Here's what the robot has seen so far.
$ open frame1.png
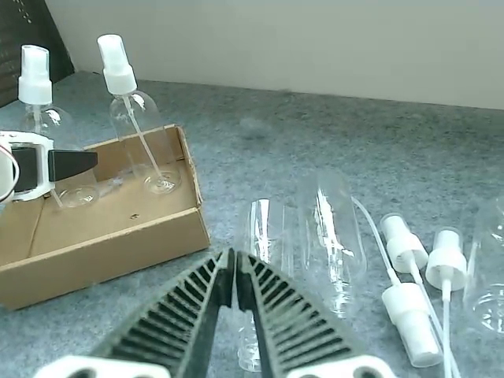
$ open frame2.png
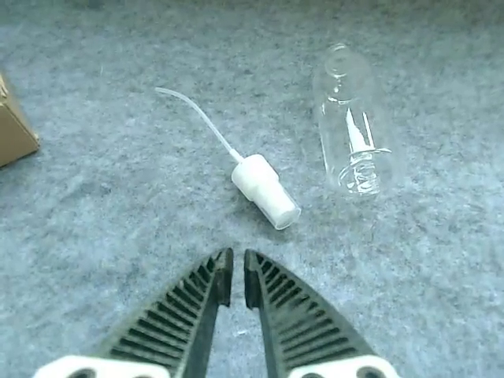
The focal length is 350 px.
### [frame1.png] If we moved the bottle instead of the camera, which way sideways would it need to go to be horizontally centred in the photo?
right

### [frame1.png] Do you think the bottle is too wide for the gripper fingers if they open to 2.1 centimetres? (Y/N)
Y

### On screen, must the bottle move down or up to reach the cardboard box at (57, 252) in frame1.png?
down

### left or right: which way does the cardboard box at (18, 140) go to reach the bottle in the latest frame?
right

